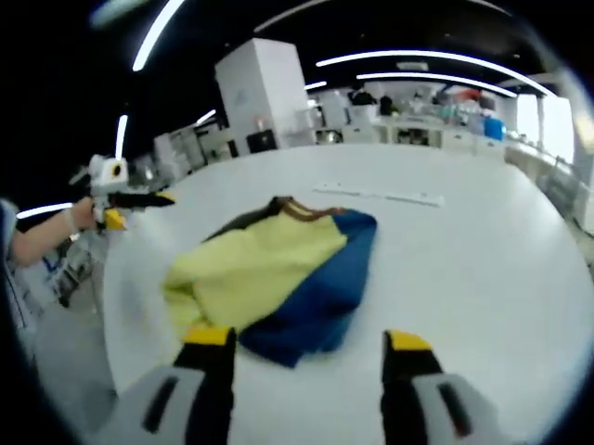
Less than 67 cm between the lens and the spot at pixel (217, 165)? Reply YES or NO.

NO

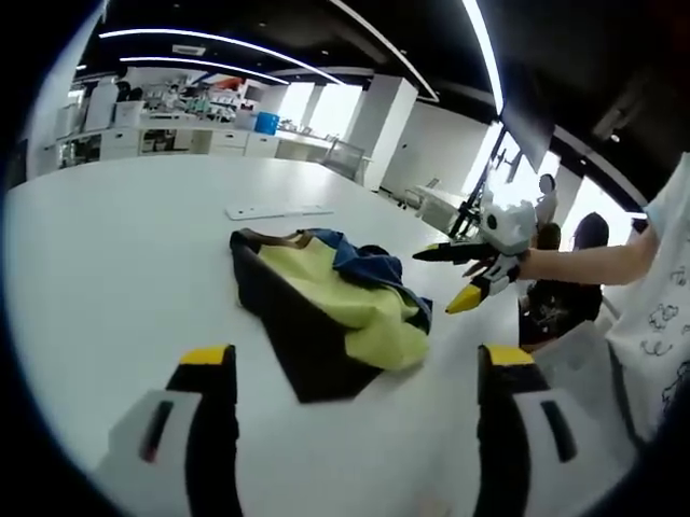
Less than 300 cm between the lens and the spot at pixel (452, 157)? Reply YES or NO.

NO

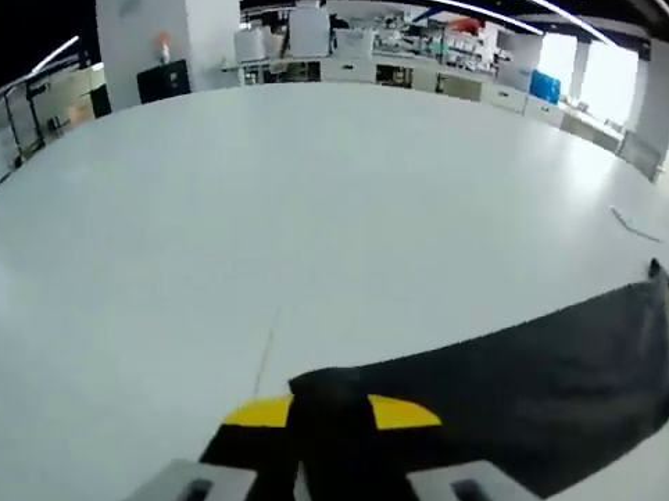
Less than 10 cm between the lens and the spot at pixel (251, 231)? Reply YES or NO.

NO

